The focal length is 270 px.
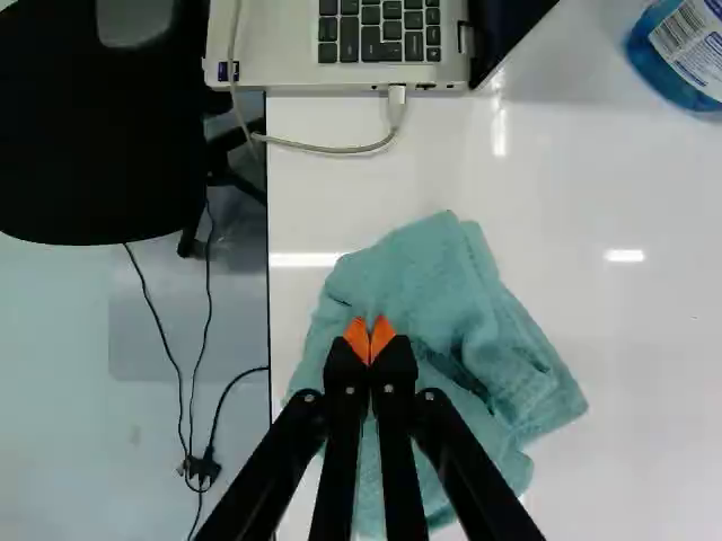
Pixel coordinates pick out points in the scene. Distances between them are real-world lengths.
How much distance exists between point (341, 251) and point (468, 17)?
0.739 ft

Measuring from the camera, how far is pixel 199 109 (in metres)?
0.50

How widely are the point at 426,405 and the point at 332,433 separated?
4.2cm

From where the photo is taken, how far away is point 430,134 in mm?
228

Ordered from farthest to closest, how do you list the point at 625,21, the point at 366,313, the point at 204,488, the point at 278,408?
the point at 204,488
the point at 625,21
the point at 278,408
the point at 366,313

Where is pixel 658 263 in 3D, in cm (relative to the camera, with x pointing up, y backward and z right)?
(1.5, -22.6, 24.6)

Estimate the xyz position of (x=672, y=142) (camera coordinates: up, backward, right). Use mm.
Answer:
(124, -231, 271)

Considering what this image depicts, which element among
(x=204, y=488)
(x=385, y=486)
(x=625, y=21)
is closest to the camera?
(x=385, y=486)

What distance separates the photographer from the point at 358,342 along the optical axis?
0.15 meters

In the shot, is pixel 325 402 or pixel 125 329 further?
pixel 125 329

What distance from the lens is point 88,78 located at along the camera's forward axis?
0.38 meters

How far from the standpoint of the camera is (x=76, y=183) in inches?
17.44

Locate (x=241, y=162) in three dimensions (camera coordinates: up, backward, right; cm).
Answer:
(44.0, -100.3, -48.4)

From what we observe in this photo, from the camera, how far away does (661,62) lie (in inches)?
8.45

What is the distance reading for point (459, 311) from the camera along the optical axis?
0.19 metres

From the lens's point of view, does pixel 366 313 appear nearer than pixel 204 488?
Yes

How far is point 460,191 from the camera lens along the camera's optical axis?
8.91 inches

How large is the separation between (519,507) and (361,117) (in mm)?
259

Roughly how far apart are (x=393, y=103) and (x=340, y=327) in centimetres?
18.6

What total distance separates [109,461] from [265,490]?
1.42 m

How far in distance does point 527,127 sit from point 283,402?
0.30 m

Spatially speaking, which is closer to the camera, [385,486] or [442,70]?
[385,486]

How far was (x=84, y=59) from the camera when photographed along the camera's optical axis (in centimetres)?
36.5
